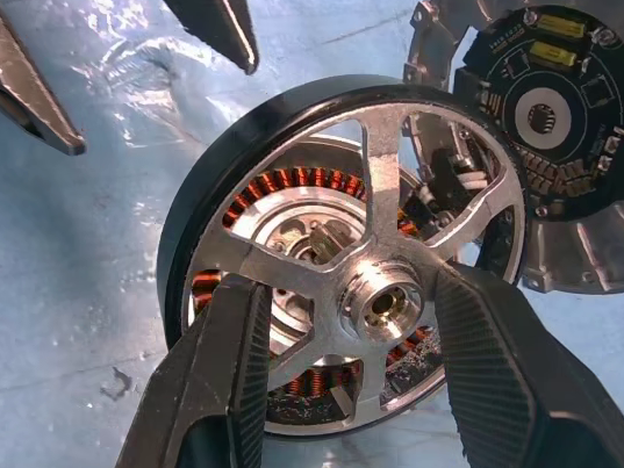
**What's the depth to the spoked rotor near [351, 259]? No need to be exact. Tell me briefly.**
Looks like 9cm.

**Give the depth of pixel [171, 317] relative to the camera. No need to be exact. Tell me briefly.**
9cm, roughly.

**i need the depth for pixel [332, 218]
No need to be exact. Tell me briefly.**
11cm.

